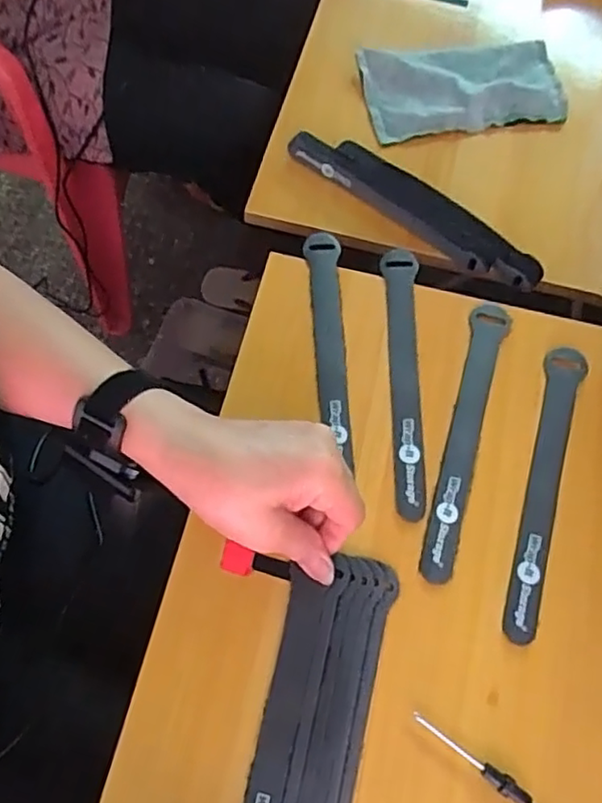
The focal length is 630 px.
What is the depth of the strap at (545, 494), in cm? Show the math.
Edges: (569, 346), (521, 646)
Physical span ≈ 19.2 cm
Apparent span = √((569 - 521)² + (646 - 346)²) = 304 px
Depth = focal length · physical span / apparent span = 630 · 19.2 / 304 = 39.8 cm
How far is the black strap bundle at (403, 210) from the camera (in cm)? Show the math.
Edges: (300, 131), (535, 287)
Physical span ≈ 23.6 cm
Apparent span = √((535 - 300)² + (287 - 131)²) = 282 px
Depth = focal length · physical span / apparent span = 630 · 23.6 / 282 = 52.7 cm
